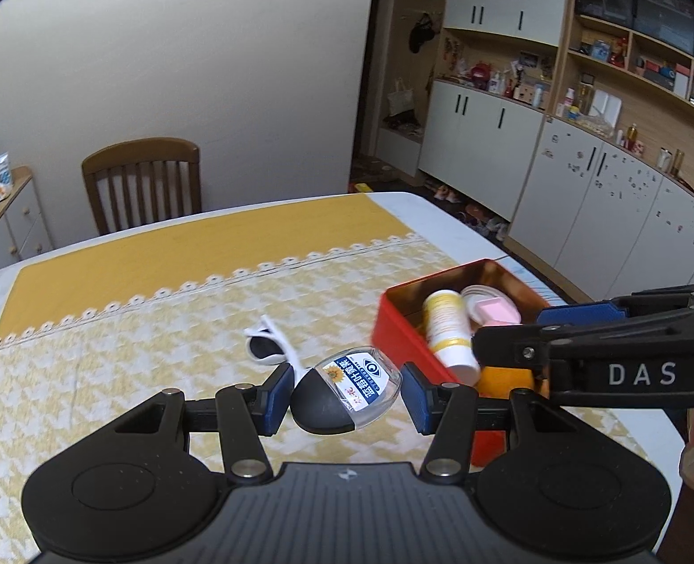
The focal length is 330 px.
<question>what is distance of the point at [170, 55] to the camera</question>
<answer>76.8cm</answer>
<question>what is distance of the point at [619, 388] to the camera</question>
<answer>6.3cm</answer>
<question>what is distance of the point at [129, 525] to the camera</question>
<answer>3.5cm</answer>
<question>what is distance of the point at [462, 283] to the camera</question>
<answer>38.7cm</answer>
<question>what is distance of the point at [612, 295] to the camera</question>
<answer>146.2cm</answer>
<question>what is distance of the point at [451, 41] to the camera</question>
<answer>201.2cm</answer>
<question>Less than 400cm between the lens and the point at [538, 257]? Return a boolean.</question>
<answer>True</answer>
